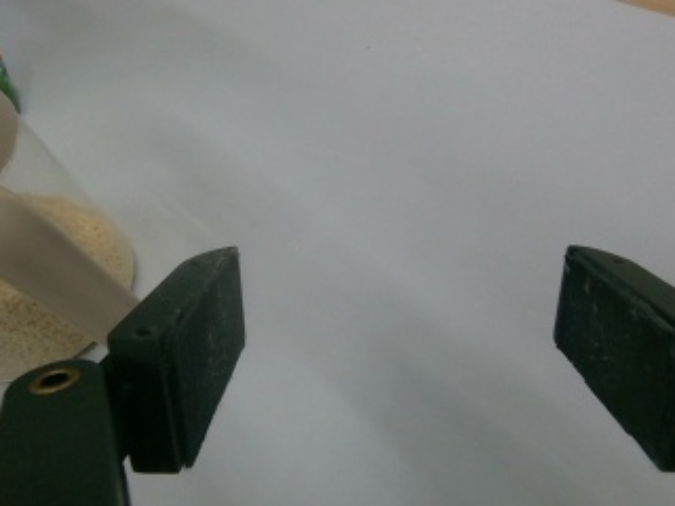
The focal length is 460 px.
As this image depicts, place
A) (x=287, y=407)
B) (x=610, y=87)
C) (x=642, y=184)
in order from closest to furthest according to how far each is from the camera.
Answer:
(x=287, y=407)
(x=642, y=184)
(x=610, y=87)

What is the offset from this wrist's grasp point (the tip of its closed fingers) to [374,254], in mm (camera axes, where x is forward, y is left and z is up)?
(78, 0, 6)

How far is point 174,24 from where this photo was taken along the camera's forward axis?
1.058 ft

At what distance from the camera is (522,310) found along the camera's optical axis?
0.542ft

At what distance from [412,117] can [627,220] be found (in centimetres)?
11.2

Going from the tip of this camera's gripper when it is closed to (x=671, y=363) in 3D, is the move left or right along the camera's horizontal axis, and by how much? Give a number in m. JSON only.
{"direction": "right", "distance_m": 0.034}

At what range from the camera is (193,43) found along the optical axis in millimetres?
305

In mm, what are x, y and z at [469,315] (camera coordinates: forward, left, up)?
(168, -49, -23)

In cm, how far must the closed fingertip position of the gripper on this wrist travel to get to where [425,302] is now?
6.6

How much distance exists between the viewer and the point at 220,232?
0.209 m

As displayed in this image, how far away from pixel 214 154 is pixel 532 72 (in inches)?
6.86

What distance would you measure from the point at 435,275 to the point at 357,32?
7.19 inches

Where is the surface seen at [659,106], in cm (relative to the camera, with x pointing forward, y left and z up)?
(21.2, -15.6, 7.1)

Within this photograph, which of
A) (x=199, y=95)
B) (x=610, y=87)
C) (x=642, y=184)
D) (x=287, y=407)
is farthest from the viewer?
(x=199, y=95)

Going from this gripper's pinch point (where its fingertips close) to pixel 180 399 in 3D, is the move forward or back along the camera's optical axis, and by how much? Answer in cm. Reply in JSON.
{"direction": "back", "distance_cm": 4.2}

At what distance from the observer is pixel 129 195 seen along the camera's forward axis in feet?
0.762

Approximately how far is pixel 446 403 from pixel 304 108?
0.171 meters

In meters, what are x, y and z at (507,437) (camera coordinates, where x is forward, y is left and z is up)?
(0.142, -0.054, -0.059)

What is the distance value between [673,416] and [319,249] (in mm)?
144

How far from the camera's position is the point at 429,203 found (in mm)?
200

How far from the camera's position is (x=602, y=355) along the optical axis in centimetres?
8.2

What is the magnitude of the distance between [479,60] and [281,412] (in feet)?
0.698

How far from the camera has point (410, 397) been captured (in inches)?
6.08

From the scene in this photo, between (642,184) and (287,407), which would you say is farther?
(642,184)

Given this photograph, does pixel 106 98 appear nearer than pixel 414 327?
No

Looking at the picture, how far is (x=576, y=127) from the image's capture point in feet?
0.698
